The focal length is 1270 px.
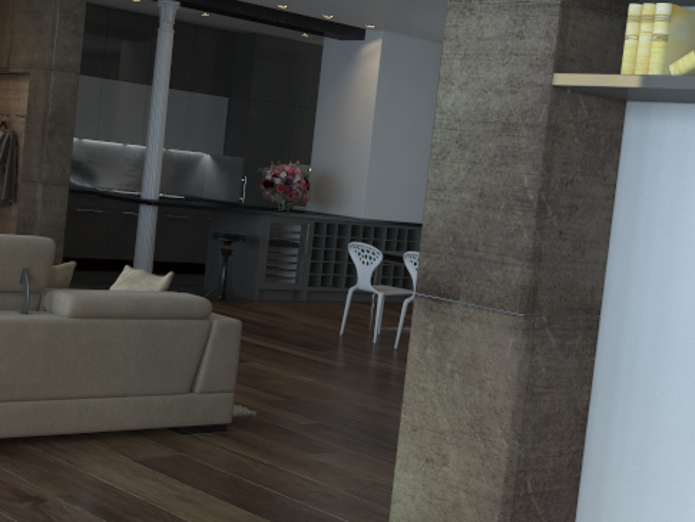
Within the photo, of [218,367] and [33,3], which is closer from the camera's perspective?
[218,367]

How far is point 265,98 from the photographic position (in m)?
15.8

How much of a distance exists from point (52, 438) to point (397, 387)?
3054mm

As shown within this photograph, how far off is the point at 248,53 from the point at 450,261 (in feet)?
38.4

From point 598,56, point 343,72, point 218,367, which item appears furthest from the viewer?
point 343,72

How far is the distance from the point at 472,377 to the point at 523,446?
284 mm

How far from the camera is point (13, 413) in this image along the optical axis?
5782mm

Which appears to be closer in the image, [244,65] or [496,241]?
[496,241]

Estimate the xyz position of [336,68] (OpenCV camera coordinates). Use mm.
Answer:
(-126, -2184, 14429)

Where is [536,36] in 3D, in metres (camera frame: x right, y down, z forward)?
(0.61, -0.72, 4.07)

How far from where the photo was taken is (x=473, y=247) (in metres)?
4.24

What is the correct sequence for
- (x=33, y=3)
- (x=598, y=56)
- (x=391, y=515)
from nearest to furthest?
(x=598, y=56) → (x=391, y=515) → (x=33, y=3)

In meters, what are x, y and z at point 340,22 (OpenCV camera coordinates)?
(-0.07, -2.54, 13.55)

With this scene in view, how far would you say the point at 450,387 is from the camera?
14.1ft

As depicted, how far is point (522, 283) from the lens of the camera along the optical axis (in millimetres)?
4078

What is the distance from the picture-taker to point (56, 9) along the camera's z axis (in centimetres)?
1134

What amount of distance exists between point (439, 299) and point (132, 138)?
36.7 feet

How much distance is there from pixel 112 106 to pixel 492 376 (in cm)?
1136

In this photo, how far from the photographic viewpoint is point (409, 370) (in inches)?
175

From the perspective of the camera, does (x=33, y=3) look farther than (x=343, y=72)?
No

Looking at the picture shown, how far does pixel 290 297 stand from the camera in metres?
13.6

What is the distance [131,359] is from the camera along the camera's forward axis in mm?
6153

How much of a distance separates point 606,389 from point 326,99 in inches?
415
